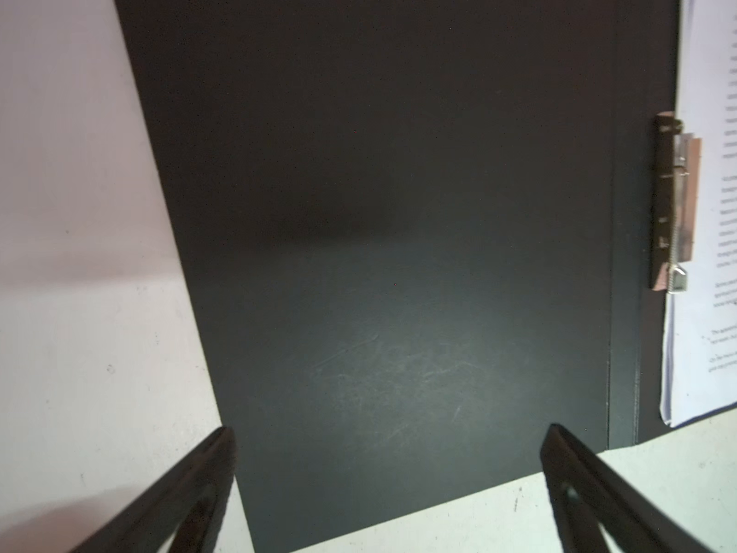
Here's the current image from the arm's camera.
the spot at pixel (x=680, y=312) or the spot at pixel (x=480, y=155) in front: the spot at pixel (x=480, y=155)
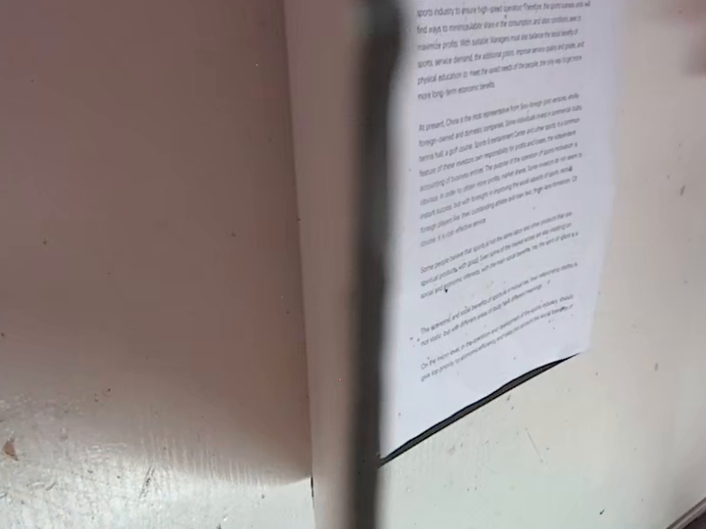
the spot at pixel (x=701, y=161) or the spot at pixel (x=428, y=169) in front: the spot at pixel (x=428, y=169)
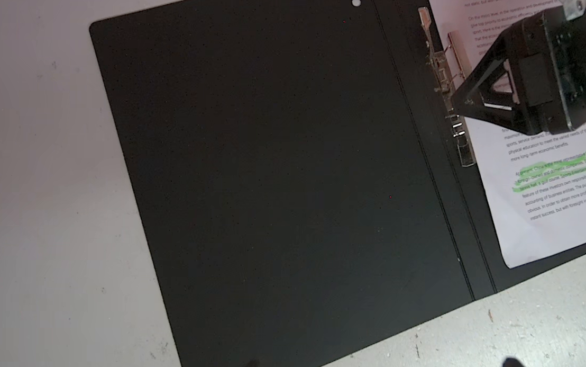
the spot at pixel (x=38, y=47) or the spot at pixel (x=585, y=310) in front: the spot at pixel (x=585, y=310)
